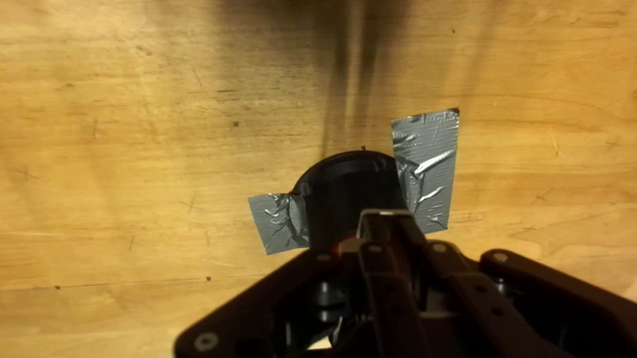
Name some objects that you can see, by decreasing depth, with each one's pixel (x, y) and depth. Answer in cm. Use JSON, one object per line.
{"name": "silver duct tape", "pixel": [280, 220], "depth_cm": 30.3}
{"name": "silver duct tape", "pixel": [425, 145], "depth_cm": 27.1}
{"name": "black round container", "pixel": [335, 191], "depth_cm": 25.9}

